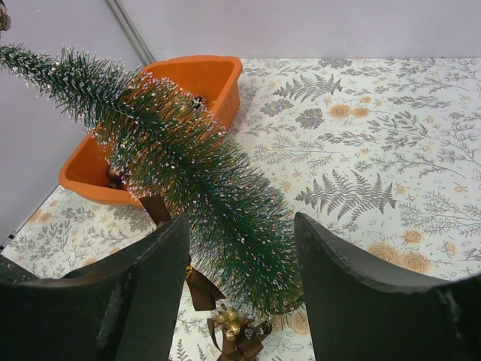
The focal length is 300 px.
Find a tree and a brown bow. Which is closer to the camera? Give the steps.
Tree: pixel (173, 150), depth ≈ 22.4 cm
Brown bow: pixel (243, 349), depth ≈ 32.0 cm
Compare the depths: 22.4 < 32.0
Closer: tree
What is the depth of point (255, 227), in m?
0.262
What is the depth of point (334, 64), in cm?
69.1
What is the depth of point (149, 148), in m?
0.219
